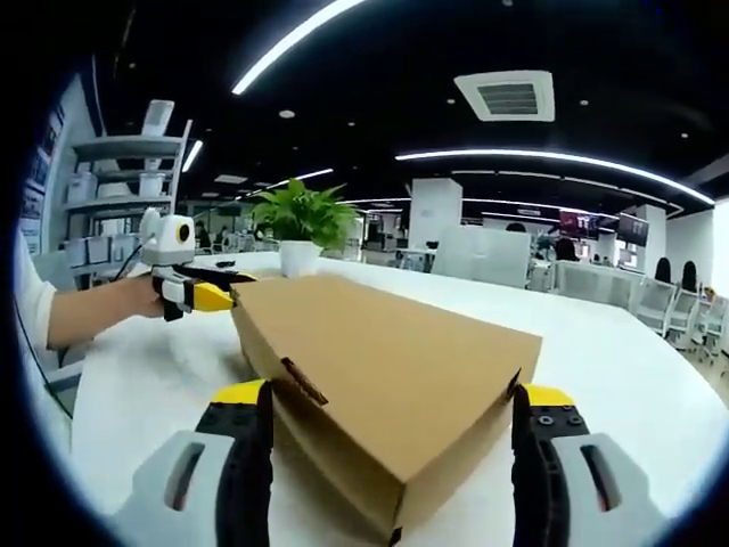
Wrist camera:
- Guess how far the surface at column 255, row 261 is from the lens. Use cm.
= 113.9
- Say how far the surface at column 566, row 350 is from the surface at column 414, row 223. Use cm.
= 490.6
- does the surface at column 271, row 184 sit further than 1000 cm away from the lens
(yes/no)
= No
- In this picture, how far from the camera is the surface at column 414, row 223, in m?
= 5.041
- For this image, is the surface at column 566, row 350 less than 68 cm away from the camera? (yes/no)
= Yes
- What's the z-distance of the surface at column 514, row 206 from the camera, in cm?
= 491.1
